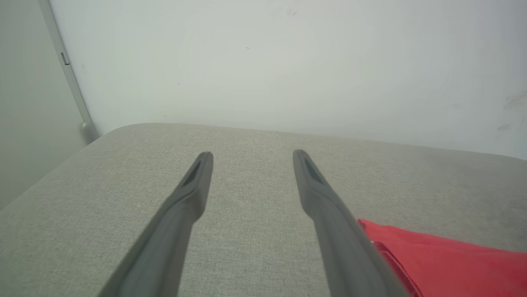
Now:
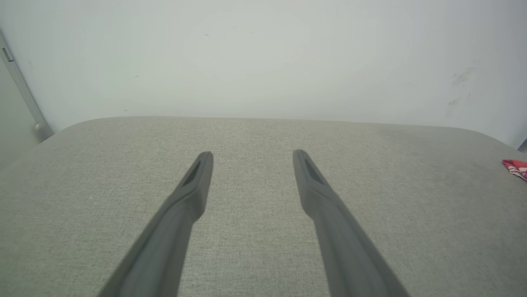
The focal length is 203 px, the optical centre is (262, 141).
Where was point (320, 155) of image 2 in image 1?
[362, 179]
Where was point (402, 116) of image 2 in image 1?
[445, 138]
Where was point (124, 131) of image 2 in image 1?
[167, 139]
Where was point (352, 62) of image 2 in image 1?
[394, 80]
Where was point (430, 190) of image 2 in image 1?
[484, 229]
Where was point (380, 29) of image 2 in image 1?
[427, 47]
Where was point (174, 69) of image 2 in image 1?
[213, 79]
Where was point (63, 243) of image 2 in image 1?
[113, 250]
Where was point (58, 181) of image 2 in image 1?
[108, 185]
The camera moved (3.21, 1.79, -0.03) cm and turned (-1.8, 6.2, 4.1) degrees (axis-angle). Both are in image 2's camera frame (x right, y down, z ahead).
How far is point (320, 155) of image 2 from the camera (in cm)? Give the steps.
In image 1: (362, 179)
Lens distortion: small
Corrected for the turn = (362, 179) rotated by (1.8, -6.2, -4.1) degrees = (338, 165)
Parallax in x = 338 - 320 = 18 px
Pixels from centre = 338 - 262 = 76 px
Depth = (focal length × move right - pixels from centre × move ahead) / parallax = (203 × 3.21 - 76 × (-0.03)) / 18 = (651.63 - (-2.28)) / 18 = 653.91 / 18 = 36.3 cm
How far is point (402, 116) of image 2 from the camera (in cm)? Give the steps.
In image 1: (445, 138)
Lens distortion: too large to triangulate
Depth ≈ 72.5 cm
